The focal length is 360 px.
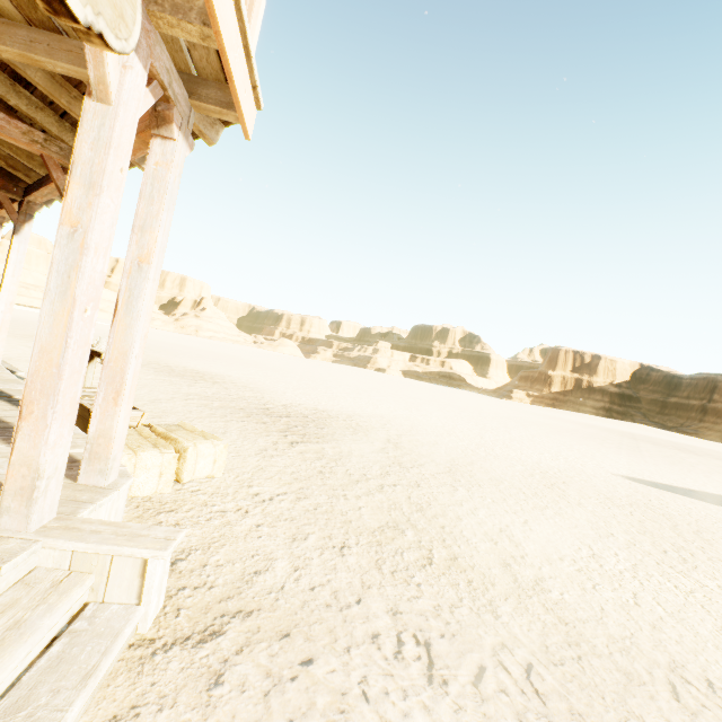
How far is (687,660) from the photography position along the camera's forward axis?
2.56m

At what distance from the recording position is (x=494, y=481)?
261 inches

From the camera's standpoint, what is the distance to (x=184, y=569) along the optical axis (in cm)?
246

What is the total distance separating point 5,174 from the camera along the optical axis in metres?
5.33

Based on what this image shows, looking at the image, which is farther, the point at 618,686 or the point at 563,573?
the point at 563,573

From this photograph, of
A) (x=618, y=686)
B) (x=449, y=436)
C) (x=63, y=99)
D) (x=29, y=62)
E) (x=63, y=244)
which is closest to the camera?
(x=63, y=244)

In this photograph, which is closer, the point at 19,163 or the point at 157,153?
the point at 157,153

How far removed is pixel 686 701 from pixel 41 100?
6951mm

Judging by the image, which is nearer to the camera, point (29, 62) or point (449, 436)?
point (29, 62)

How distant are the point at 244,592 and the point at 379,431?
23.7ft

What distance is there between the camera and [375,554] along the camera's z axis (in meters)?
3.16

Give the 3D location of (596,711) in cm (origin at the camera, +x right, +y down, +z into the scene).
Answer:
(128, 191, 197)

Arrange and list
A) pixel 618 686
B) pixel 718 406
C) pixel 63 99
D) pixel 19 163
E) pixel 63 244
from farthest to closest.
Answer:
1. pixel 718 406
2. pixel 19 163
3. pixel 63 99
4. pixel 618 686
5. pixel 63 244

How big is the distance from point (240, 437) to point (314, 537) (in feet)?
11.0

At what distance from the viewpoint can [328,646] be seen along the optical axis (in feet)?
6.71

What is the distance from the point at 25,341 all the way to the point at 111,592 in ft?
54.8

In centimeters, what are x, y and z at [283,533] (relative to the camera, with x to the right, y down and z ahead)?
(-69, 153, 322)

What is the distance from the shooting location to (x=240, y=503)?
3633mm

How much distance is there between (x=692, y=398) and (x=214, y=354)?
91.2 meters

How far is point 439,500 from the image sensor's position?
494 centimetres

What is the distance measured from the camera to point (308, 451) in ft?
20.0

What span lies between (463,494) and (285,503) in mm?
2850

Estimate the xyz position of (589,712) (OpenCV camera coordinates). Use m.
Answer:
(1.24, 1.90, 1.95)
